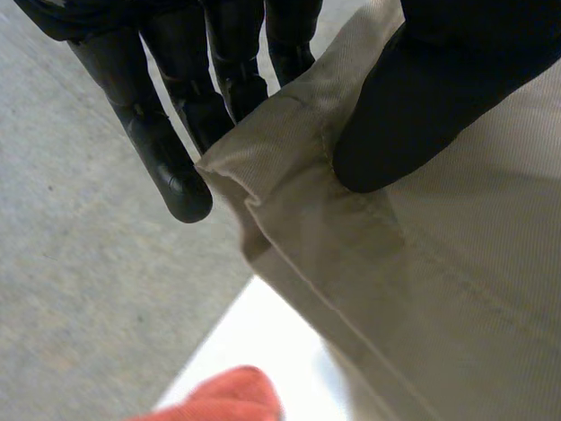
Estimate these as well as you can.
Depth to the point at (178, 127), please. Round it.
Answer:
Roughly 57cm.
What distance separates the point at (211, 218) from the camera? Round it.
Answer:
Roughly 58cm.
How far is the point at (236, 261) from where the picture was taken? Round it.
Answer:
Roughly 58cm.
What depth would a depth sensor at the camera report for the point at (77, 122)? Round it.
Answer:
Roughly 52cm.
For this image, determine the depth of the point at (83, 381). Round it.
Answer:
Roughly 50cm.
I'd like to know the distance between the point at (178, 127) and the point at (77, 122). Round it.
Answer:
Roughly 14cm.
How far is the point at (75, 340) from me, looking through this camera? Round it.
Answer:
Roughly 50cm.
what's the real distance the point at (131, 209) to the point at (83, 381)
Round it.
Answer:
Roughly 25cm.
